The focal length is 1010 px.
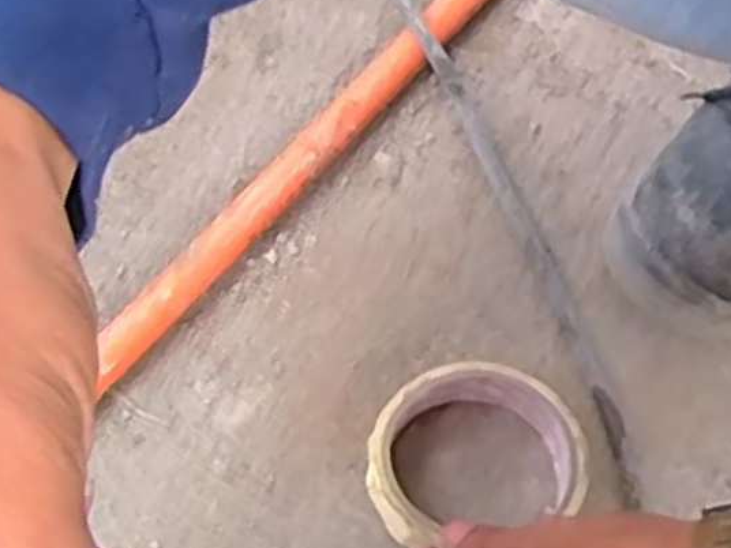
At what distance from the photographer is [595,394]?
473 mm

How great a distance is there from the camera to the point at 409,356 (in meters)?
0.48

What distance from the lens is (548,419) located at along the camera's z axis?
444 millimetres

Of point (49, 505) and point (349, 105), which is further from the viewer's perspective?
point (349, 105)

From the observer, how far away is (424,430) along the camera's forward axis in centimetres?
46.2

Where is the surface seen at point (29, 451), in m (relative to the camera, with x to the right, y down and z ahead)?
(-0.052, 0.027, 0.148)

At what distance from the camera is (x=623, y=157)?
0.56m

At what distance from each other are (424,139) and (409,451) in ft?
0.59

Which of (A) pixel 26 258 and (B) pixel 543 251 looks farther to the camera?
(B) pixel 543 251

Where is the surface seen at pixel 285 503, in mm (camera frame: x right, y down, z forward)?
(-36, 102, 436)

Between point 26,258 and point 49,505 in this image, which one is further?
point 26,258

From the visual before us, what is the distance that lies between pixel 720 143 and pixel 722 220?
1.75 inches

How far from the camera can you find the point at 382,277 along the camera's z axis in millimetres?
507

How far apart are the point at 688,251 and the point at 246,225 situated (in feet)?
0.66

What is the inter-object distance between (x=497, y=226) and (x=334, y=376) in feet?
0.39

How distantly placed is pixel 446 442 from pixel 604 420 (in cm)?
7.2

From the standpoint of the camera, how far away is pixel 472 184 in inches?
21.17

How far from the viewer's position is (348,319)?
0.49 m

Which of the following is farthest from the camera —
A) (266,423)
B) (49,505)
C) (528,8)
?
(528,8)

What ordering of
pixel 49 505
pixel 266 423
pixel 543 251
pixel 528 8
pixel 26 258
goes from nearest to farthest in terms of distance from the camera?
1. pixel 49 505
2. pixel 26 258
3. pixel 266 423
4. pixel 543 251
5. pixel 528 8

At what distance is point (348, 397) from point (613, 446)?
12.1cm

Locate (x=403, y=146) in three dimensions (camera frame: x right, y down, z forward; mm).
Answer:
(18, -66, 550)

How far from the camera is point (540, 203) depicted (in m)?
0.53
